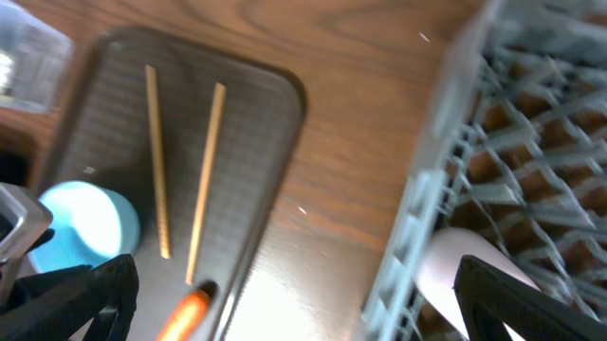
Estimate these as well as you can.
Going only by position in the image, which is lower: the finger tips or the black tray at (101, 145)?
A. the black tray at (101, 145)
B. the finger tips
B
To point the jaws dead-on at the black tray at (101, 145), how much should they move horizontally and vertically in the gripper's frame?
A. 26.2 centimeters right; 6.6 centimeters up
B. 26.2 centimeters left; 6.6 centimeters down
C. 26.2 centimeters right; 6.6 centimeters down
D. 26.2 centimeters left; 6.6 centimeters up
B
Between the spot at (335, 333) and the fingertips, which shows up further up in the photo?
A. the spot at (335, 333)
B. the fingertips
B
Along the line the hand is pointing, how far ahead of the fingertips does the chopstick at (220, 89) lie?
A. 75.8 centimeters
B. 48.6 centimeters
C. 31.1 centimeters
C
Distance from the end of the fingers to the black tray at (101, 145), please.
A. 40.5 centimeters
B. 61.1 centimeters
A
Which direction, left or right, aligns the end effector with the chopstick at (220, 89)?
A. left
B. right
A
